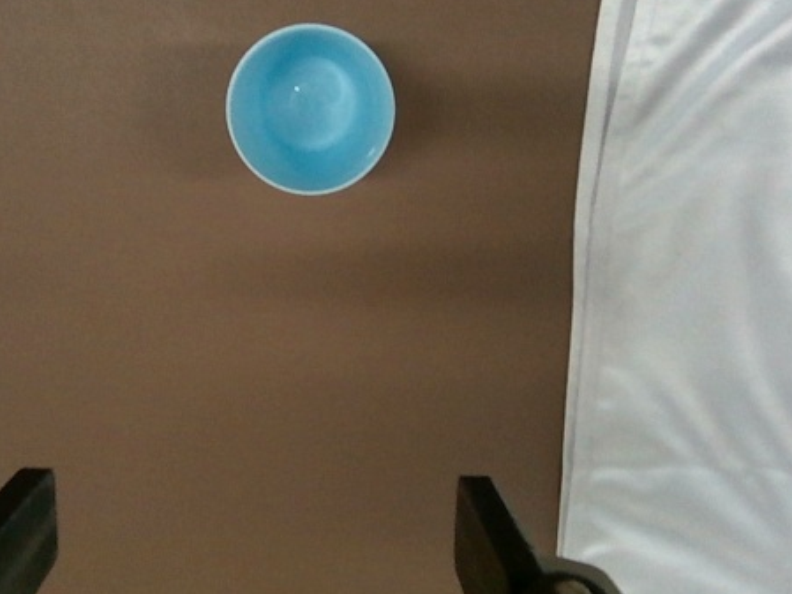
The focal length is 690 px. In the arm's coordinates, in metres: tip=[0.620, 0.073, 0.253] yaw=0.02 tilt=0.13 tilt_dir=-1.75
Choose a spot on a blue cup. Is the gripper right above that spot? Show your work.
Blue cup: at (311, 110)
Where the gripper would land: (293, 261)
Error right in the image ≈ 0.013 m
Error up in the image ≈ 0.089 m
Image right, in the arm's axes = (cos(yaw), sin(yaw)) = (cos(0.02), sin(0.02)) = (1.000, 0.020)
Image up, in the arm's axes = (-sin(yaw), cos(yaw)) = (-0.020, 1.000)
Move = error right × image right + error up × image up = 0.013 × (1.000, 0.020) + 0.089 × (-0.020, 1.000) = (0.011, 0.089) m
New position = tip + move = (0.620, 0.073) + (0.011, 0.089) = (0.631, 0.162) m
Length of the move = √(0.011² + 0.089²) = 0.090 m
Lined up (within 0.02 m)? 0.090 ≥ 0.02, so no
